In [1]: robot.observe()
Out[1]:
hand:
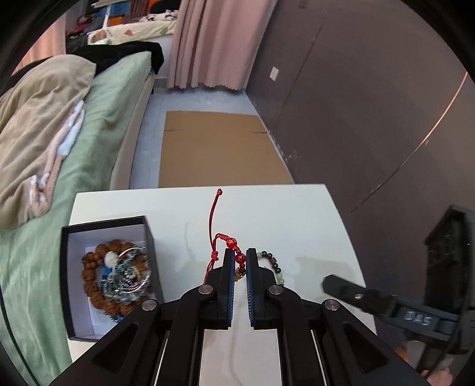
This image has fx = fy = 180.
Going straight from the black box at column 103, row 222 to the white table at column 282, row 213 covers 9.4 in.
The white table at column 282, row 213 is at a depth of 10.7 in.
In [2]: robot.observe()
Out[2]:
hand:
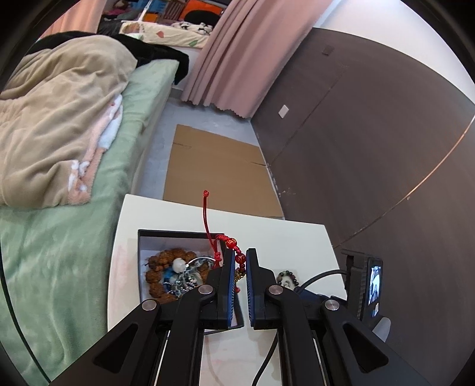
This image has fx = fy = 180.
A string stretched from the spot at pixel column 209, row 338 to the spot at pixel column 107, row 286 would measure 5.9 in.
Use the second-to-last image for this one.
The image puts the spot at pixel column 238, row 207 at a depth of 10.3 in.
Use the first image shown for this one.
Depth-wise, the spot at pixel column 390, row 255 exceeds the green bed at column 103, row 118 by 4.5 in.
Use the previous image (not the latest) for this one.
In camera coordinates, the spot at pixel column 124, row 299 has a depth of 4.9 in.
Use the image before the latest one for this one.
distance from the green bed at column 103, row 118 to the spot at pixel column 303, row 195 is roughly 19.5 in
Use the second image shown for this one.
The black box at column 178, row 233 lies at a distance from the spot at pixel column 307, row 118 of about 43.4 in.
